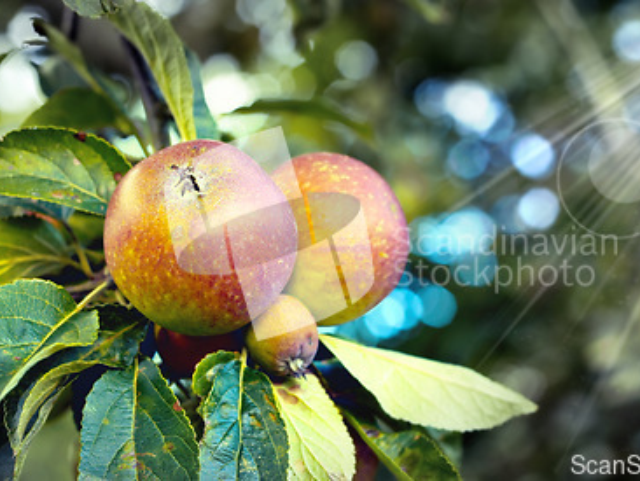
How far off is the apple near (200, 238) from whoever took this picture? 0.332 m
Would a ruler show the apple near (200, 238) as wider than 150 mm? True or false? false
